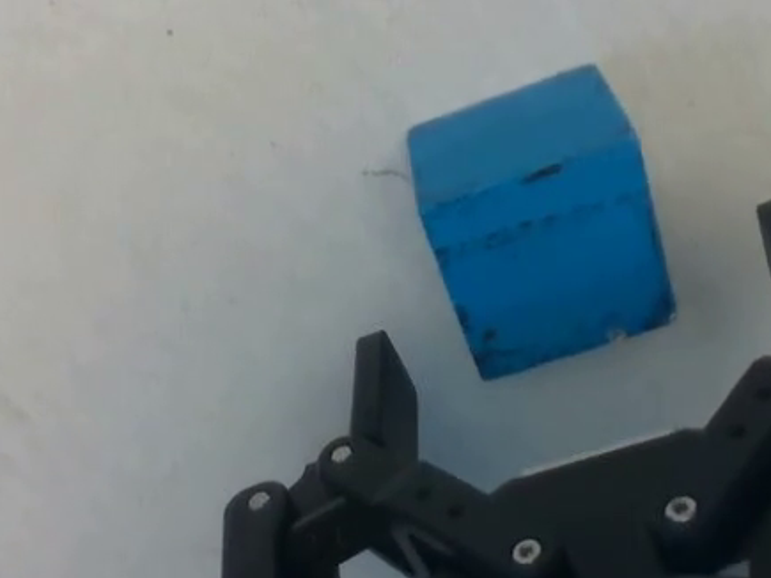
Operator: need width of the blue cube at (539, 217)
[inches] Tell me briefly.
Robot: That'd be about 1.9 inches.
